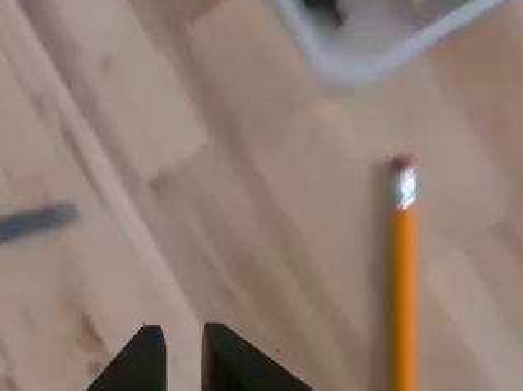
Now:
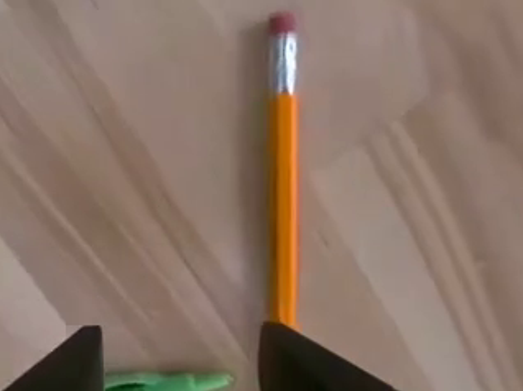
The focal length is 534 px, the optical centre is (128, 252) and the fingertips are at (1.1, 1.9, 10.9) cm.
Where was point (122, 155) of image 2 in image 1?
[283, 244]
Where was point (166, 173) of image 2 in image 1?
[314, 259]
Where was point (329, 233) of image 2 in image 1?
[438, 311]
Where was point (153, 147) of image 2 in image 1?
[306, 240]
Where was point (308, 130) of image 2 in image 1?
[422, 234]
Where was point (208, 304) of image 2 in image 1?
[340, 358]
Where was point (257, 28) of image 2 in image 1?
[384, 166]
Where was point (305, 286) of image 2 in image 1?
[420, 349]
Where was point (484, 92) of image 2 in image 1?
out of view
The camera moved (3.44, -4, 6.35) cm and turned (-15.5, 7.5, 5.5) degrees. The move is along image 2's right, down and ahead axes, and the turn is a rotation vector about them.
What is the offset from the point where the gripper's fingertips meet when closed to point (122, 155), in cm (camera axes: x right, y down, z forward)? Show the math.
In image 1: (283, 244)
Lens distortion: small
Without the rotation = (283, 244) rotated by (15.5, -7.5, -5.5) degrees = (206, 86)
Shift in x = 206 - 122 = 84 px
Pixels from centre = 206 - 128 = 78 px
Depth = (focal length * move right - pixels from centre * move ahead) / shift = (534 * 3.44 - 78 * 6.35) / 84 = (1836.96 - 495.3) / 84 = 1341.66 / 84 = 16.0 cm
Right of the camera = (x - centre x) * depth / focal length = (122 - 128) * 16.0 / 534 = -0.2 cm
Down from the camera = (y - centre y) * depth / focal length = (155 - 252) * 16.0 / 534 = -2.9 cm
From the fingertips = (right, down, depth) - fingertips = (-0.2, -2.9, 16.0) - (1.1, 1.9, 10.9) = (-1.3, -4.8, 5.1) cm
Between the fingers? no
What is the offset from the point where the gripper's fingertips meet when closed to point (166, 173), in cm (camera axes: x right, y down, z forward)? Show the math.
In image 1: (314, 259)
Lens distortion: small
Without the rotation = (314, 259) rotated by (15.5, -7.5, -5.5) degrees = (237, 99)
Shift in y = 99 - 173 = -74 px
Pixels from centre = 99 - 252 = -153 px
Depth = (focal length * move down - pixels from centre * move ahead) / shift = (534 * (-4) - (-153) * 6.35) / (-74) = (-2136 - (-971.55)) / (-74) = -1164.45 / (-74) = 15.7 cm
Right of the camera = (x - centre x) * depth / focal length = (166 - 128) * 15.7 / 534 = 1.1 cm
Down from the camera = (y - centre y) * depth / focal length = (173 - 252) * 15.7 / 534 = -2.3 cm
From the fingertips = (right, down, depth) - fingertips = (1.1, -2.3, 15.7) - (1.1, 1.9, 10.9) = (0.0, -4.2, 4.8) cm
Between the fingers? no
